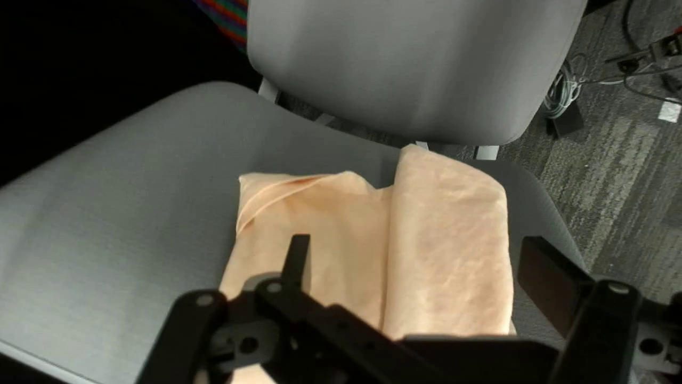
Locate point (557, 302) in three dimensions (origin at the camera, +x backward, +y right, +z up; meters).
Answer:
(-0.133, 0.073, -0.037)

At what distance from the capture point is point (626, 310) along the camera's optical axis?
10.2 centimetres

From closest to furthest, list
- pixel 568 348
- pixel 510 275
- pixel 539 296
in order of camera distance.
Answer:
pixel 568 348, pixel 539 296, pixel 510 275

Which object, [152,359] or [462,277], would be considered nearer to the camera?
[152,359]

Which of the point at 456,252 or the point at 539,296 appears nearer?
the point at 539,296

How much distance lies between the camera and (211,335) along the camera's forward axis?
97 mm

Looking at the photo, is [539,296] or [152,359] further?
[539,296]

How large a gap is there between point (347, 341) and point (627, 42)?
1.348 m

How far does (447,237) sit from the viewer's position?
0.272m

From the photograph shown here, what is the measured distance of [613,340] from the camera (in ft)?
0.283

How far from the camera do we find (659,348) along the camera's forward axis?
0.366 ft

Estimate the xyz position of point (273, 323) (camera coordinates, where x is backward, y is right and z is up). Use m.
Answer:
(-0.107, -0.019, -0.036)

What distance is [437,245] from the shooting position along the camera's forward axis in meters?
0.269

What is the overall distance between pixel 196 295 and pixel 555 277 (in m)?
0.116

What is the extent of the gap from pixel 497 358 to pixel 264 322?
6.1 cm

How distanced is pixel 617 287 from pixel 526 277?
41mm

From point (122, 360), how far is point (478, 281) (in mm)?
218

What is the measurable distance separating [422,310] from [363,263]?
0.175 ft

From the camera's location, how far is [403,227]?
280mm

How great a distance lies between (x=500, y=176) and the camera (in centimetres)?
44.4

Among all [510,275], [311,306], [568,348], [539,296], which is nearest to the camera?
[568,348]

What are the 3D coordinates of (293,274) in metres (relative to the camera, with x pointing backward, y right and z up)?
(-0.126, -0.016, -0.026)

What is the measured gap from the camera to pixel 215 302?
106 mm
